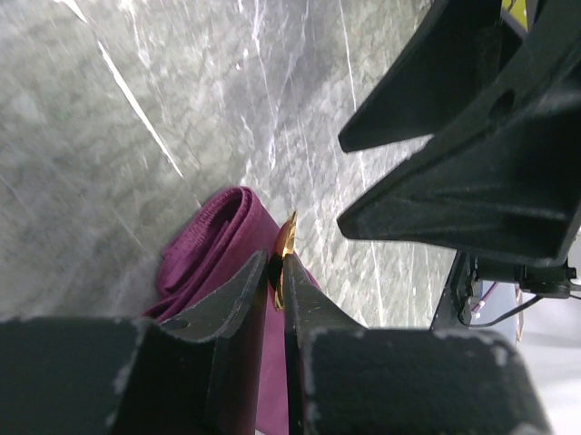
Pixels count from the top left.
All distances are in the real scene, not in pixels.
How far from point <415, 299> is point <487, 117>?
0.331 meters
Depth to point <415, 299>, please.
0.397 meters
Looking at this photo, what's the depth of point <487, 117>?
0.100 meters
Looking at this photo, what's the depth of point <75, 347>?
0.032 meters
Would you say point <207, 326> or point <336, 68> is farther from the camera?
point <336, 68>
